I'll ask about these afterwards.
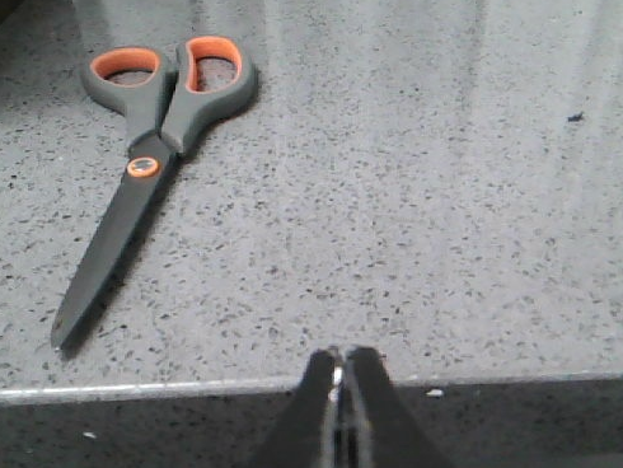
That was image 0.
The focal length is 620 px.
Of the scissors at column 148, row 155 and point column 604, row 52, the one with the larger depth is point column 604, row 52.
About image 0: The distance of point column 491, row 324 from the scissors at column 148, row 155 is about 14 centimetres.
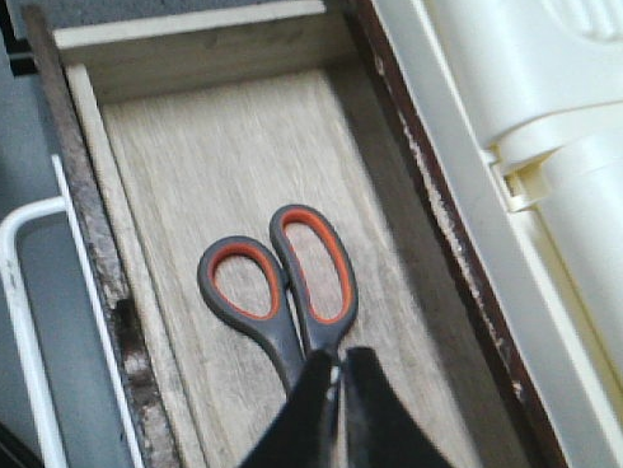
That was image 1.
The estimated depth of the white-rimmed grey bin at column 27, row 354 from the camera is 25 centimetres.
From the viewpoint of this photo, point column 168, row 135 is 34 centimetres away.
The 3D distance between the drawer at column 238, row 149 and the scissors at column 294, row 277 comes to 8 centimetres.
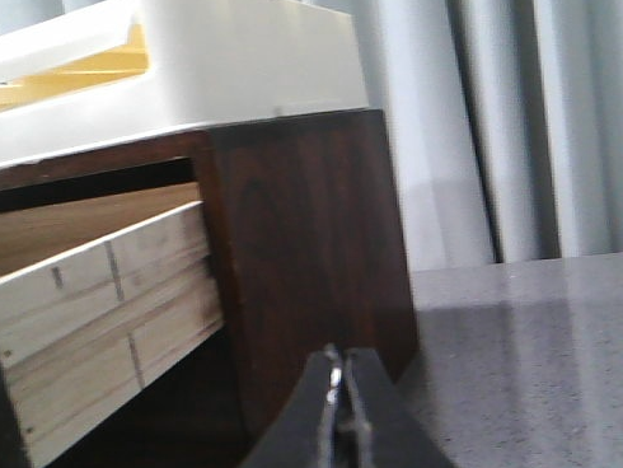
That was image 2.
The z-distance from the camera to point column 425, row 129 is 75 centimetres.
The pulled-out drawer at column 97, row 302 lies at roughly 23 centimetres from the camera.
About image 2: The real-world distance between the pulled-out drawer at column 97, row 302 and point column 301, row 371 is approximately 14 centimetres.
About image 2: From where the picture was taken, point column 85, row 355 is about 22 centimetres away.
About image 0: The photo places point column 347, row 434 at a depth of 9 centimetres.
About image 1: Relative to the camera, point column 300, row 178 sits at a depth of 35 centimetres.
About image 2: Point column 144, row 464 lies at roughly 34 centimetres from the camera.
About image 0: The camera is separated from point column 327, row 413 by 9 centimetres.
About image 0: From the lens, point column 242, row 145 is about 26 centimetres away.
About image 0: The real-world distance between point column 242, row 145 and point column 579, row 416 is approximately 16 centimetres.
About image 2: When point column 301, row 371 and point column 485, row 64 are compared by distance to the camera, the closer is point column 301, row 371.
